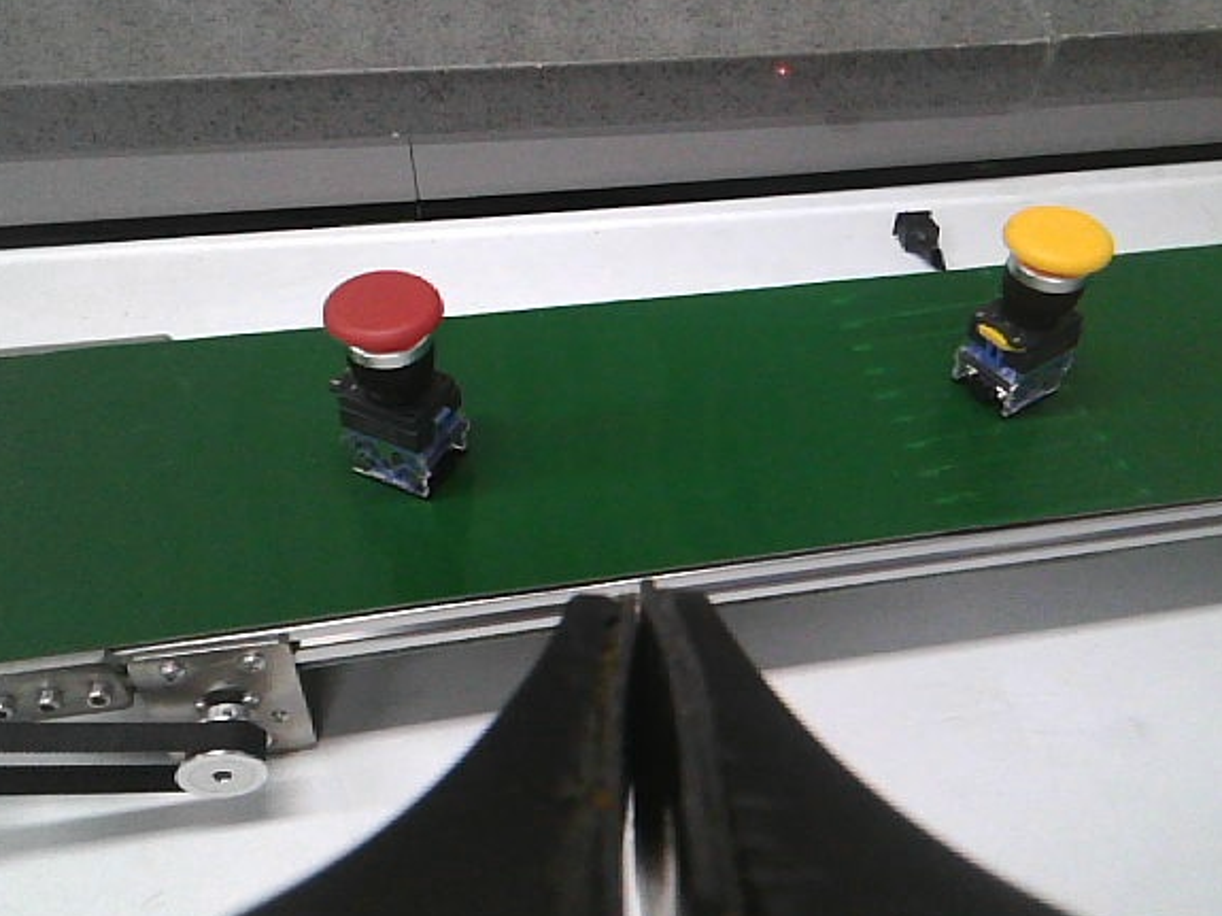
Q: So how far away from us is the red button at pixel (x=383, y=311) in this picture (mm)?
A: Around 329 millimetres
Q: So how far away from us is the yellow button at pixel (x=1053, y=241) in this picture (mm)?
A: Around 372 millimetres
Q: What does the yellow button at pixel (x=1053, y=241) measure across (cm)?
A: Around 4 centimetres
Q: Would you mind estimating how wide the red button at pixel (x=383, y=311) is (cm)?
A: Around 4 centimetres
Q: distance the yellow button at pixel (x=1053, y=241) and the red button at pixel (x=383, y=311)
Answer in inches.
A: Around 9 inches
